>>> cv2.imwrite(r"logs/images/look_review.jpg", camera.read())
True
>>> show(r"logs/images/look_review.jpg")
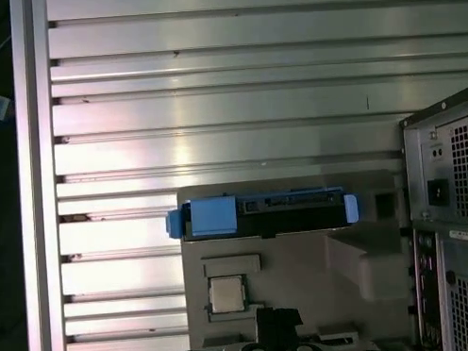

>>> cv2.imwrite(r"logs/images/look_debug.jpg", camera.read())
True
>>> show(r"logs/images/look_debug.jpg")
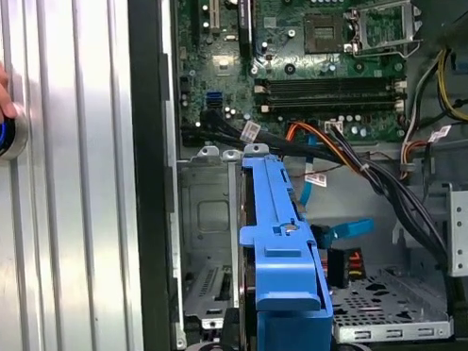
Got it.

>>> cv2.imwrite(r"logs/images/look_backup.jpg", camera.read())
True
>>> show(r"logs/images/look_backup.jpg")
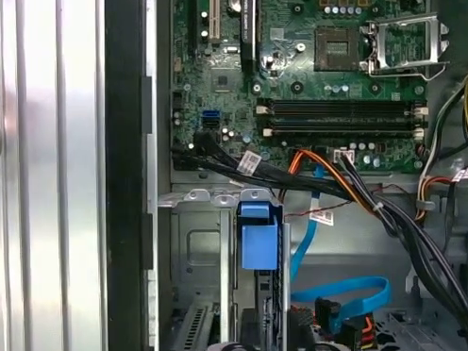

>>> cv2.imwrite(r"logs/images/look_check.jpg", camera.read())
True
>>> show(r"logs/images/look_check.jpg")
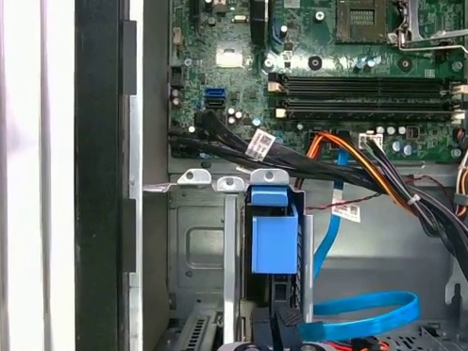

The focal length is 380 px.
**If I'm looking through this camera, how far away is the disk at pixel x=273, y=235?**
approx. 0.170 m

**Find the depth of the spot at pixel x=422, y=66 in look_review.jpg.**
approx. 0.384 m

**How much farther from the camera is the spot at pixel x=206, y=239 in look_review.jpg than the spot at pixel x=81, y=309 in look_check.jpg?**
0.063 m

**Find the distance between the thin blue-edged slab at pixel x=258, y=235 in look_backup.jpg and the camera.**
approx. 0.221 m

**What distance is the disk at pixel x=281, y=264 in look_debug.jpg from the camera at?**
approx. 0.111 m

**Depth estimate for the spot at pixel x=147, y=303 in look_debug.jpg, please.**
approx. 0.251 m

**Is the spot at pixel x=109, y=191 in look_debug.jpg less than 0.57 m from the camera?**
yes

